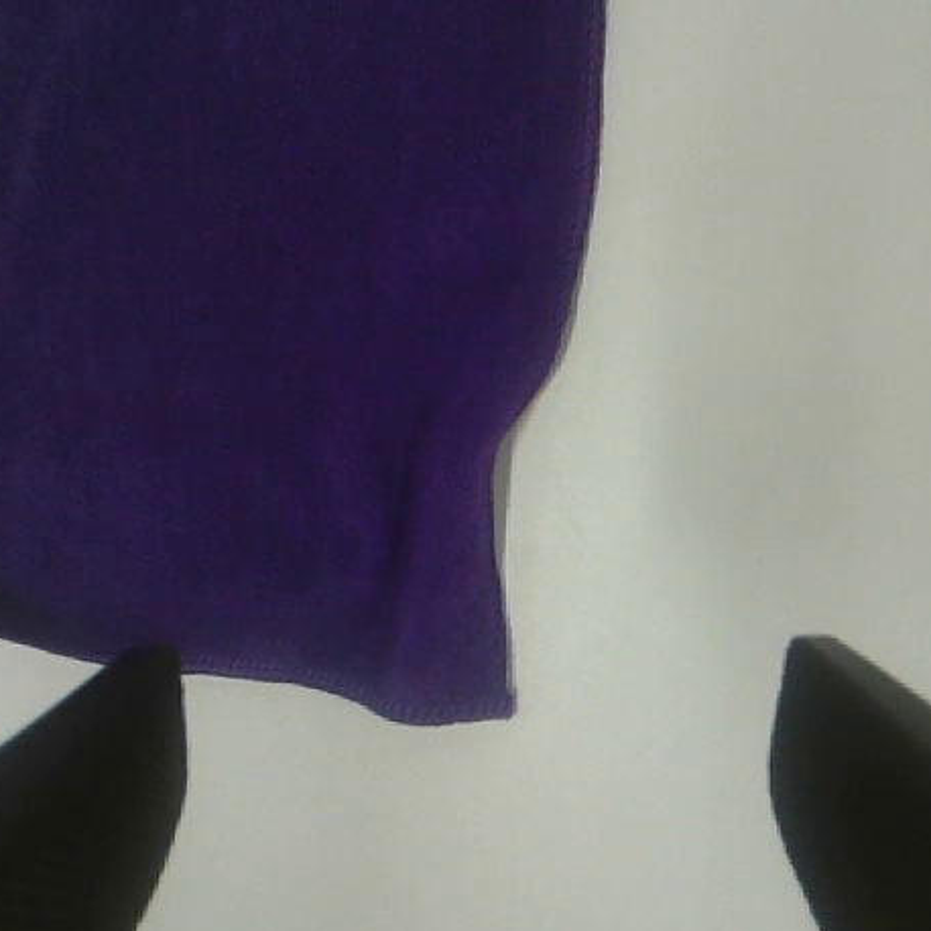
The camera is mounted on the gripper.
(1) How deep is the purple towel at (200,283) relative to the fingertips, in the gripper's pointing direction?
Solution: 6.4 inches.
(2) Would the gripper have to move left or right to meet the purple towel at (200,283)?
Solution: Left.
